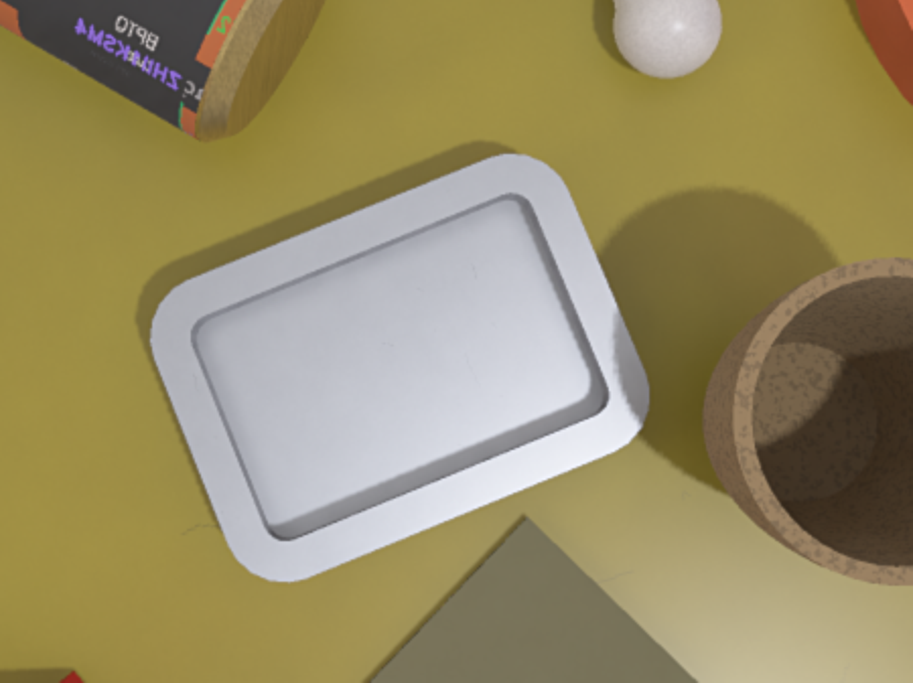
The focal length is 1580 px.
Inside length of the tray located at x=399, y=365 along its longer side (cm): 7.6 centimeters
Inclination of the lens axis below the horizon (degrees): 86 deg
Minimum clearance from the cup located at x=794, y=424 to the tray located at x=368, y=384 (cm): 1.1 centimeters
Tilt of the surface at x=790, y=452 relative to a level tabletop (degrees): 0 deg
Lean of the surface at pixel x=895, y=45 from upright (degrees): 0 deg
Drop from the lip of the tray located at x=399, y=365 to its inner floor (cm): 1.0 centimeters
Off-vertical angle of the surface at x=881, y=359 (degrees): 11 deg
